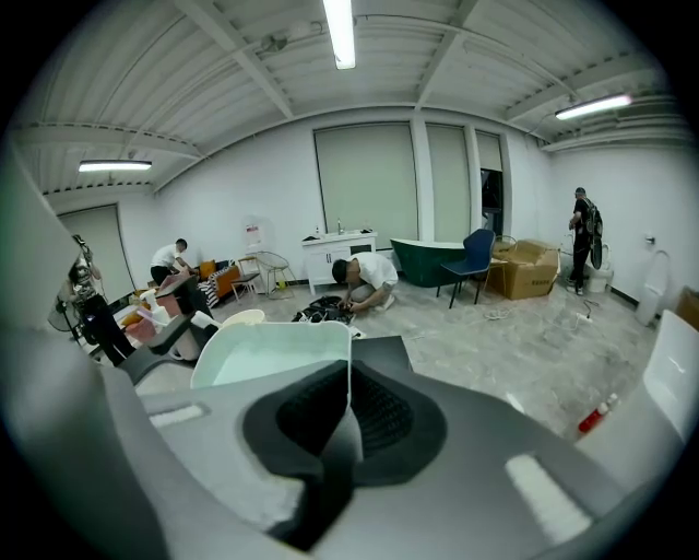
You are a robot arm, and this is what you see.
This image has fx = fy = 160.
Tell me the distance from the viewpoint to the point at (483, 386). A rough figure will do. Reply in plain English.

By my estimate, the point at (483, 386) is 0.8m from the camera.

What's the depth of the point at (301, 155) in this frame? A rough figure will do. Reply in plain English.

The depth at the point at (301, 155) is 2.2m.

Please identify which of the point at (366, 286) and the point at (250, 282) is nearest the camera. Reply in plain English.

Of the point at (366, 286) and the point at (250, 282), the lower depth value goes to the point at (366, 286).

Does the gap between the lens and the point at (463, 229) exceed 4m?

no

